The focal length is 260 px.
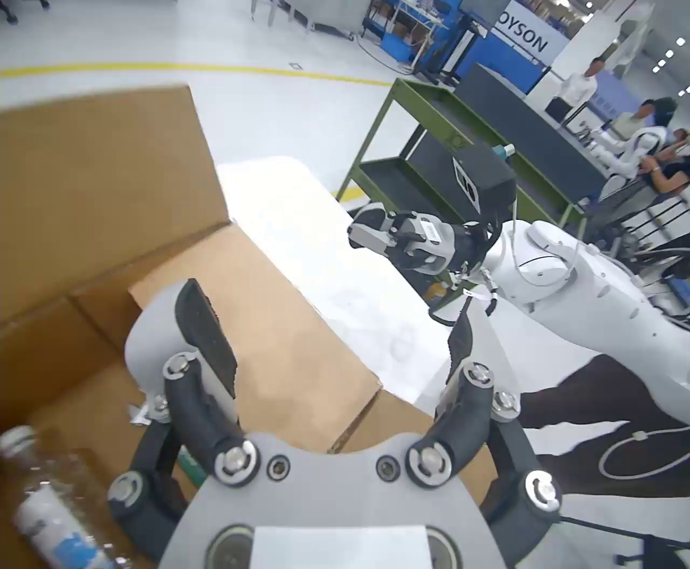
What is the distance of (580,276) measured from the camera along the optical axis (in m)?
0.298

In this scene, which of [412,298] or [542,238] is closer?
[542,238]

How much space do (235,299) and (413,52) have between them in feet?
18.491

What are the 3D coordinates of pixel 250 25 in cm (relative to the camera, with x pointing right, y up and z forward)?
(-90.4, 278.7, 255.0)

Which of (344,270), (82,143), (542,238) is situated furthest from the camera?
(344,270)

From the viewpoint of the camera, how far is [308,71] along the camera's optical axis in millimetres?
2488

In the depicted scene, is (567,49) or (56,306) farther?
(567,49)

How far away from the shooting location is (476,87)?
1.078m

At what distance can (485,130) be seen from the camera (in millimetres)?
958

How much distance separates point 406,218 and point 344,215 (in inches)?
12.64

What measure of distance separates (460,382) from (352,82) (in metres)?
3.597

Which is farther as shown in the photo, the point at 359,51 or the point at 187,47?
the point at 359,51

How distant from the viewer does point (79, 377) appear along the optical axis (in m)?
0.254

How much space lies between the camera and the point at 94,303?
203 mm

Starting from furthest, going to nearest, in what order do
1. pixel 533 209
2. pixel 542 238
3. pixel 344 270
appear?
pixel 533 209 > pixel 344 270 > pixel 542 238

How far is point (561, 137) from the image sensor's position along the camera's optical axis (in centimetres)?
94.6

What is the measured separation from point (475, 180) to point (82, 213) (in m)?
0.311

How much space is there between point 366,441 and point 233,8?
4.190 metres

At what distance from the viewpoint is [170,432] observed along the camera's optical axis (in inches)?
2.93

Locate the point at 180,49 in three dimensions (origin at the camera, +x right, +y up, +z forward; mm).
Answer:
(-1185, 1812, 1814)

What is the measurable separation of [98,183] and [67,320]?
0.113 meters

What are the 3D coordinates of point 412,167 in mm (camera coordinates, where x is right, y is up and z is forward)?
(365, 570, 1213)

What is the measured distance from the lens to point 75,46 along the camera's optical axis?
4.587 feet
